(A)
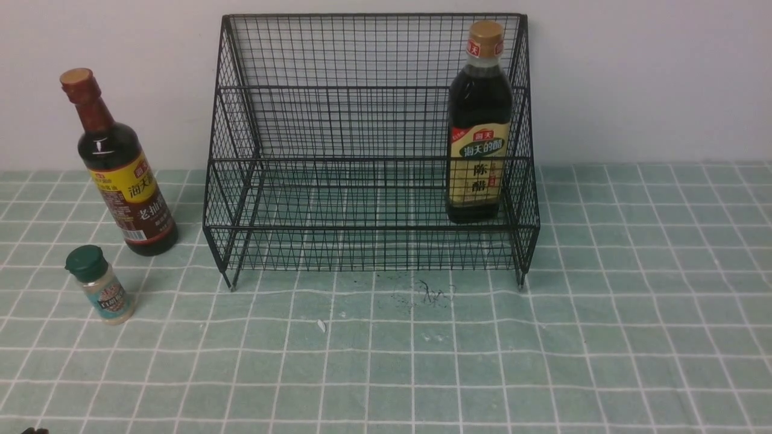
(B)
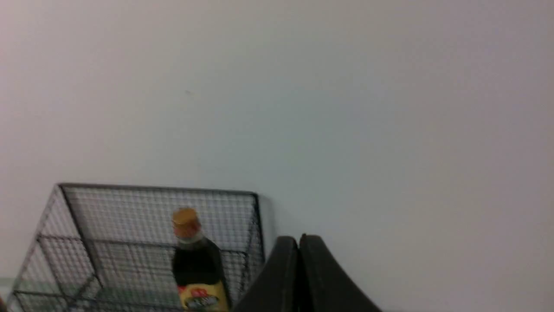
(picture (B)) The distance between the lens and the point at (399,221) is 0.612 metres.
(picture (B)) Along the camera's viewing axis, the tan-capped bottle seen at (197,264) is 0.518 metres out.
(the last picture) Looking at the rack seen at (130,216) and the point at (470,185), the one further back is the rack seen at (130,216).
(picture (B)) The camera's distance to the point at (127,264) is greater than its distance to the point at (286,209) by 0.134 metres.
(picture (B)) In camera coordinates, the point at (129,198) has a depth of 0.681 metres.
